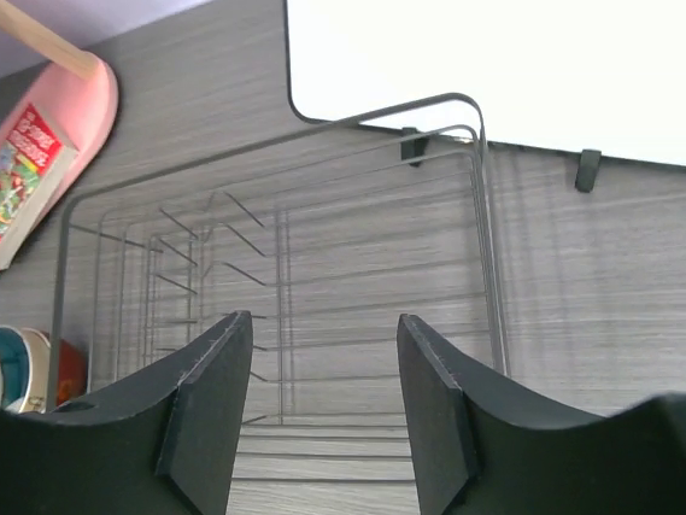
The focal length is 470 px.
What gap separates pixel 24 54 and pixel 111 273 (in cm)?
41.7

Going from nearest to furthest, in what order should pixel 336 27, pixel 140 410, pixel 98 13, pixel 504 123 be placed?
1. pixel 140 410
2. pixel 504 123
3. pixel 336 27
4. pixel 98 13

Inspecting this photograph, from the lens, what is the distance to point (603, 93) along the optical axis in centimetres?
34.5

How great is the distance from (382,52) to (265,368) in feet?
1.022

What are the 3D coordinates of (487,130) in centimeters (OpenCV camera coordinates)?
(11.9, -10.4, 39.2)

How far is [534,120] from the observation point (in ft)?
1.224

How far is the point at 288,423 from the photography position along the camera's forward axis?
444 millimetres

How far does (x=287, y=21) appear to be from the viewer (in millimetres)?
435

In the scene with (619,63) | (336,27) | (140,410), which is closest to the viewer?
(140,410)

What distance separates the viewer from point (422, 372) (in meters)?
0.109

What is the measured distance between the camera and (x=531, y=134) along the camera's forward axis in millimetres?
378

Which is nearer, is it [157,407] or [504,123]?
[157,407]

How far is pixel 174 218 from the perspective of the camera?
542 mm

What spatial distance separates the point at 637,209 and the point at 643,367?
11.9 centimetres

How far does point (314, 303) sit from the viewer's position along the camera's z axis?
1.503ft

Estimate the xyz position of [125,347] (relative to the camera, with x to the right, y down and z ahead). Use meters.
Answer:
(-0.254, 0.106, 0.542)

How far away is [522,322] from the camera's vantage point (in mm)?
382

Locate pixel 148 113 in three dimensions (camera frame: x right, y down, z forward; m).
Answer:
(-0.250, -0.185, 0.602)

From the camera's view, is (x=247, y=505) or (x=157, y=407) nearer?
(x=157, y=407)

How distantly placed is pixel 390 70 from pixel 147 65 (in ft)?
1.241

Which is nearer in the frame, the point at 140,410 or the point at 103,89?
the point at 140,410

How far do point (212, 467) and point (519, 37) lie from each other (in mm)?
366

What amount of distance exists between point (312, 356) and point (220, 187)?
22.1 centimetres
